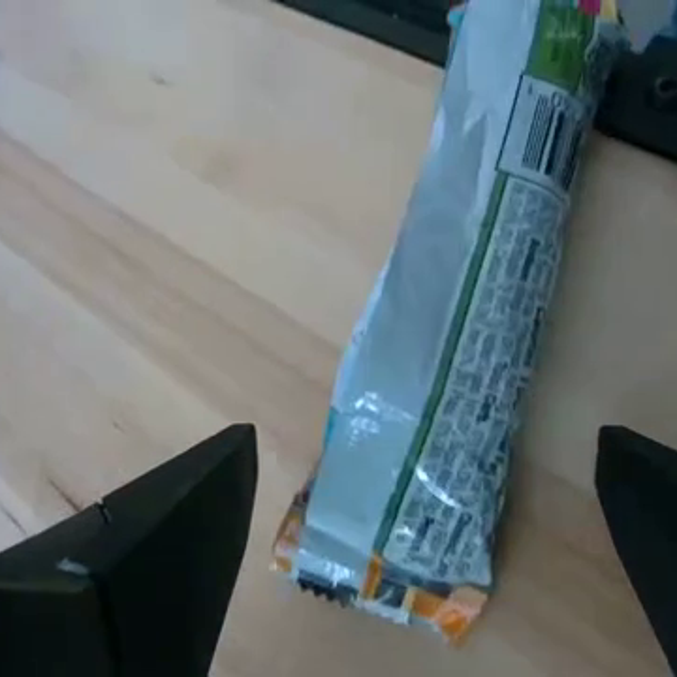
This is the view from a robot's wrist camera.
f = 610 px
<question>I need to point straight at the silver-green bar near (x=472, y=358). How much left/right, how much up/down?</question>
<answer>right: 0.6 cm and up: 2.0 cm</answer>
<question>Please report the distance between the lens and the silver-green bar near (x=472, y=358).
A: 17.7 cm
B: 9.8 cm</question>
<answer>B</answer>
